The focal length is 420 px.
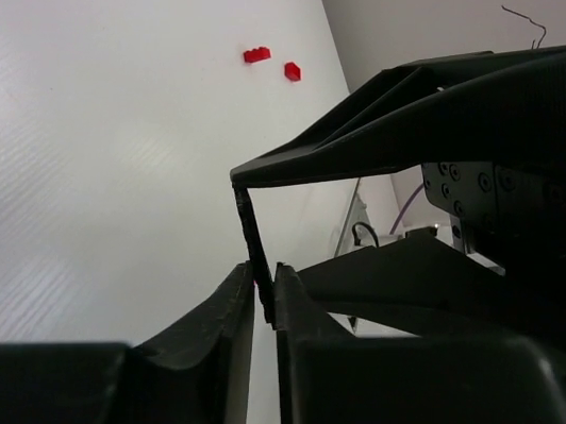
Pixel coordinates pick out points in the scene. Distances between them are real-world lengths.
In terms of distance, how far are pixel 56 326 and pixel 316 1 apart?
0.587 meters

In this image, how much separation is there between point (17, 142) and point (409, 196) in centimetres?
84.8

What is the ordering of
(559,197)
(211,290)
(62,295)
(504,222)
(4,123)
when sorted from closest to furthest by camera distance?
(559,197)
(504,222)
(4,123)
(62,295)
(211,290)

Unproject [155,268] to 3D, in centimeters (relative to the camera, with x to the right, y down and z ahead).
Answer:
(-9.4, 4.2, 30.9)

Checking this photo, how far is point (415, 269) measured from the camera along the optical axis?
156 millimetres

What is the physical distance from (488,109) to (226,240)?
314mm

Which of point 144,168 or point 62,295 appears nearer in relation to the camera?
point 62,295

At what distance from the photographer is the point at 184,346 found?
7.6 centimetres

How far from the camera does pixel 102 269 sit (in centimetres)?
26.8

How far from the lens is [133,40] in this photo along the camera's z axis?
306 millimetres

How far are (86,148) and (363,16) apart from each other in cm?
60.7

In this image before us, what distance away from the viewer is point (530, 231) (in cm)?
12.5

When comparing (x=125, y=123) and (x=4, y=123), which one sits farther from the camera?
(x=125, y=123)

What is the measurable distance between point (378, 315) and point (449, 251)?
4.1 cm

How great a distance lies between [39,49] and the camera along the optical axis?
24.2cm

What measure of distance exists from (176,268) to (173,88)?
145 mm

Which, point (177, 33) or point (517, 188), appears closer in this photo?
point (517, 188)

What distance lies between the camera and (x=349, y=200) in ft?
2.323

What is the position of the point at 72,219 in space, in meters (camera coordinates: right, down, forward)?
(-0.127, 0.005, 0.251)

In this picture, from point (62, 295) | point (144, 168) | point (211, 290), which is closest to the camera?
point (62, 295)

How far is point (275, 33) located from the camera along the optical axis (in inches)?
20.03

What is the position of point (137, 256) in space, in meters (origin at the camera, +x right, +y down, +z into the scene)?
(-0.103, 0.032, 0.294)

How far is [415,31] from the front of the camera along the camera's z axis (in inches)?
28.14
